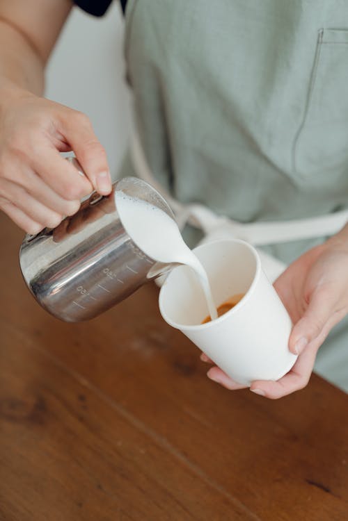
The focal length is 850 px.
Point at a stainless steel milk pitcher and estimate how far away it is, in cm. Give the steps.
Pixel: (89, 256)
Edge pixels: (39, 302), (160, 195)
Span in the image = √((160 - 39)² + (302 - 195)²) = 162 px
Physical span ≈ 11.2 cm
Distance from the camera = focal length × physical span / span in the image = 850 × 11.2 / 162 = 58.8 cm
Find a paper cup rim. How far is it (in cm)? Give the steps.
Pixel: (230, 310)
Edge pixels: (171, 326), (257, 252)
Span in the image = √((257 - 171)² + (326 - 252)²) = 113 px
Physical span ≈ 7.6 cm
Distance from the camera = focal length × physical span / span in the image = 850 × 7.6 / 113 = 57.2 cm
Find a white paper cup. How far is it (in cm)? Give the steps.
Pixel: (243, 323)
Edge pixels: (194, 249), (279, 377)
Span in the image = √((279 - 194)² + (377 - 249)²) = 154 px
Physical span ≈ 11.3 cm
Distance from the camera = focal length × physical span / span in the image = 850 × 11.3 / 154 = 62.4 cm
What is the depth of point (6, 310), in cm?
82.3
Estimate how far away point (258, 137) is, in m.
0.77
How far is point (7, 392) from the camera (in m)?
0.74
